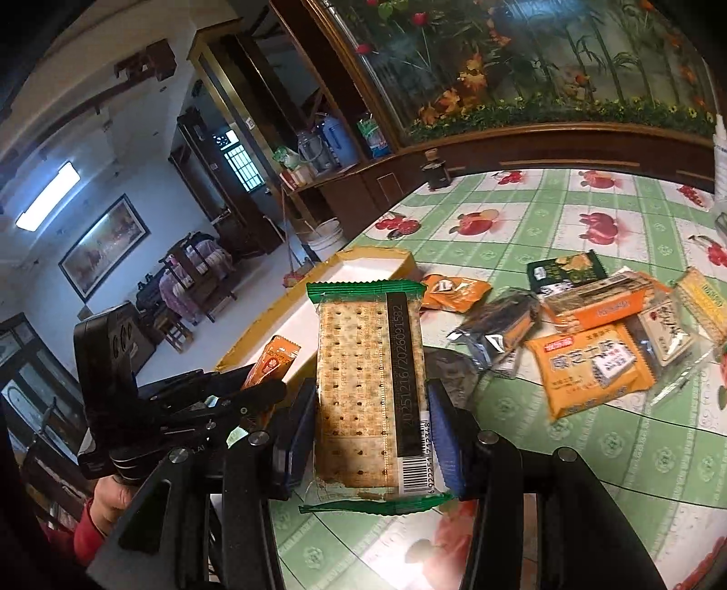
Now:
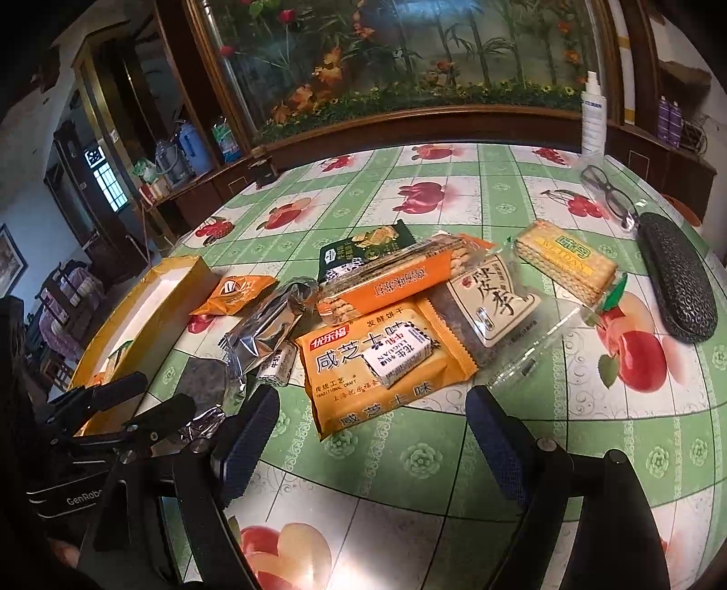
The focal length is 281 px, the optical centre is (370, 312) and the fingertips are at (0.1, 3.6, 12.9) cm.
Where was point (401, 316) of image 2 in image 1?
[609, 335]
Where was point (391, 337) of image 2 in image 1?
[611, 351]
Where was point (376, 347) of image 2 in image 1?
[602, 356]
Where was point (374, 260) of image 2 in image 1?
[581, 284]
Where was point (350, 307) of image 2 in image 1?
[577, 322]
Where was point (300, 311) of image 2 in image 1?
[532, 319]
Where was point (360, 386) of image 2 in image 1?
[585, 385]
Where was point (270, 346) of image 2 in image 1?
[510, 345]
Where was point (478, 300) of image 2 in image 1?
[660, 331]
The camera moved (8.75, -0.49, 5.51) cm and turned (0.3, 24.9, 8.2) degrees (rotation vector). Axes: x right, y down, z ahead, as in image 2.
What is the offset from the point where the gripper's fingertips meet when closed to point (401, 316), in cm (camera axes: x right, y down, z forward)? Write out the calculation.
In image 1: (609, 335)
Lens distortion: too large to triangulate
Depth by eye ≈ 17.6 cm
Right of the camera = (x - centre x) × depth / focal length = (401 - 370) × 17.6 / 281 = 1.9 cm
Down from the camera = (y - centre y) × depth / focal length = (316 - 312) × 17.6 / 281 = 0.3 cm
From the fingertips = (right, down, depth) - fingertips = (1.9, 0.3, 17.6) - (0.1, 3.6, 12.9) = (1.8, -3.3, 4.7) cm
Between the fingers? no
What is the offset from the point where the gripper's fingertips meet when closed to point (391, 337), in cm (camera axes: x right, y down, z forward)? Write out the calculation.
In image 1: (611, 351)
Lens distortion: too large to triangulate
Depth by eye ≈ 15.0 cm
Right of the camera = (x - centre x) × depth / focal length = (391 - 370) × 15.0 / 281 = 1.1 cm
Down from the camera = (y - centre y) × depth / focal length = (337 - 312) × 15.0 / 281 = 1.3 cm
From the fingertips = (right, down, depth) - fingertips = (1.1, 1.3, 15.0) - (0.1, 3.6, 12.9) = (1.0, -2.3, 2.1) cm
Between the fingers? no
